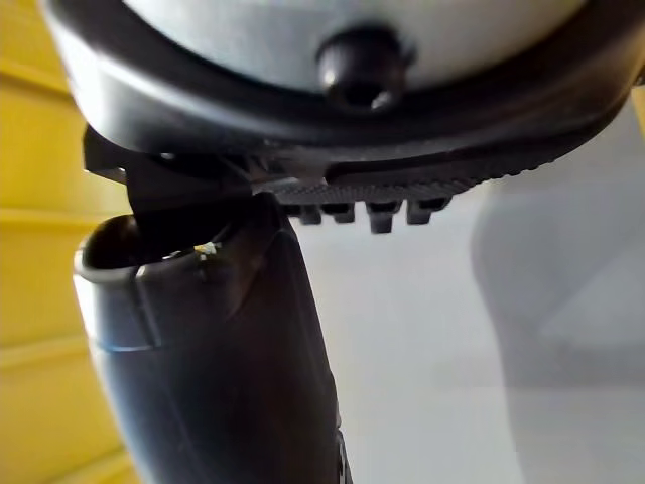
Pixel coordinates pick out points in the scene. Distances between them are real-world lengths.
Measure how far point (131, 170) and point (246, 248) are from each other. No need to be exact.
About 3 centimeters.

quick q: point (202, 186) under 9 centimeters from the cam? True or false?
True.

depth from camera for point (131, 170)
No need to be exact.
About 7 centimeters.

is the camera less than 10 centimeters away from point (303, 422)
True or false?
True.

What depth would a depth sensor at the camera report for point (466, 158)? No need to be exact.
About 7 centimeters.

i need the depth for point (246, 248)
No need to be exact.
About 6 centimeters.

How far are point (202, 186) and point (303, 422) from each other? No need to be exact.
About 6 centimeters.

